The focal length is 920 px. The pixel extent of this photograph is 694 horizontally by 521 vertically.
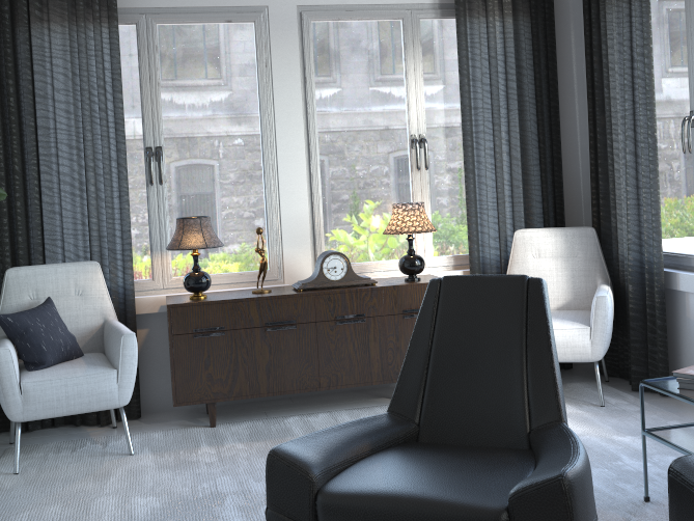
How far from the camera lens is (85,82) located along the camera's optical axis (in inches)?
177

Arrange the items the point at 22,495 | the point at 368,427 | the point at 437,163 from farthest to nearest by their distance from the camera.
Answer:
the point at 437,163 → the point at 22,495 → the point at 368,427

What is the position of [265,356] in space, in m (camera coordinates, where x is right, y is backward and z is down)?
(-0.39, -4.44, 0.46)

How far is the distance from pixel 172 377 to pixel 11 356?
2.51ft

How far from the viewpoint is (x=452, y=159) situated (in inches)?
201

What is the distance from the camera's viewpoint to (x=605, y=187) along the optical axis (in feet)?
16.0

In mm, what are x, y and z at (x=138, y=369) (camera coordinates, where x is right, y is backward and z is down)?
(-1048, -4689, 548)

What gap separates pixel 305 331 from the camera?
4.47 meters

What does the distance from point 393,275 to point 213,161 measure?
3.77ft

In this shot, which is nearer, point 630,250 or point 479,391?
point 479,391

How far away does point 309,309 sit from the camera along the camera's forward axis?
4463 mm

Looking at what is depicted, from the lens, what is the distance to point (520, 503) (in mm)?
2137

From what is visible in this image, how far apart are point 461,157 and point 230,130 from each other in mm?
1285

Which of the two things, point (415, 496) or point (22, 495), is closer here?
point (415, 496)

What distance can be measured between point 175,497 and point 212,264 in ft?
5.40

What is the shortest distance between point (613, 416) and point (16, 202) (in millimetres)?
2992

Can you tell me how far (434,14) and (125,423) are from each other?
8.79 feet

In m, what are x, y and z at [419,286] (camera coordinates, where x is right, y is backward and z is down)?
(0.36, -4.57, 0.13)

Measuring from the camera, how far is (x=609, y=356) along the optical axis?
4954mm

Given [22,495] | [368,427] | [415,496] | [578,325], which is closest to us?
[415,496]

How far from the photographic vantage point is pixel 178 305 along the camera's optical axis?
4.34 m

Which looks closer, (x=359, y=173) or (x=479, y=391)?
(x=479, y=391)

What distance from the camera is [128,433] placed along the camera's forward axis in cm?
407
